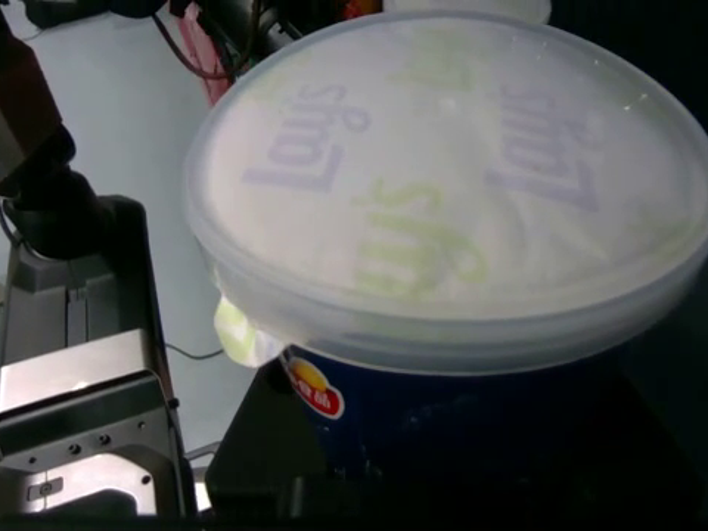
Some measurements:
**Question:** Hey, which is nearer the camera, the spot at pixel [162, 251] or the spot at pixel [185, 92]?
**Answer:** the spot at pixel [162, 251]

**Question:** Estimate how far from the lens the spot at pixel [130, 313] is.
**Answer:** 0.53 m

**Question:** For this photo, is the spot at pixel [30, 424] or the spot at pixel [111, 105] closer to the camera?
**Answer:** the spot at pixel [30, 424]

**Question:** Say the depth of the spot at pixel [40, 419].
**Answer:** 0.47 m

